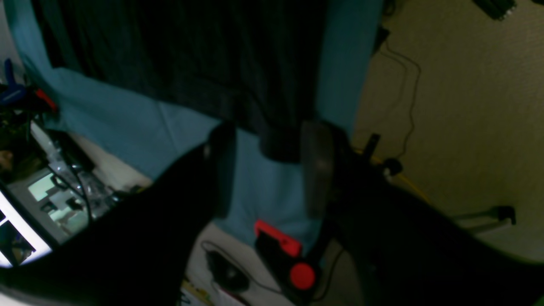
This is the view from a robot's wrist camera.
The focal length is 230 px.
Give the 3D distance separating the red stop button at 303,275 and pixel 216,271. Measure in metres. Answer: 0.296
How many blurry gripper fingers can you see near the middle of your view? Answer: I can see two gripper fingers.
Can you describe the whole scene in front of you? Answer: I'm looking at a blue surface, tilted in my view, with a dark piece of cloth lying on it and two blurry dark gripper fingers in front. Along the left there's a clutter of cables and equipment with a bright screen, and a black and red device with a round red button is near the bottom. On the right is a brownish floor with dark cables and stands on it.
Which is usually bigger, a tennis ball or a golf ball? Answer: A tennis ball.
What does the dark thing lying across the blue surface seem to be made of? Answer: It seems to be made of soft black fabric.
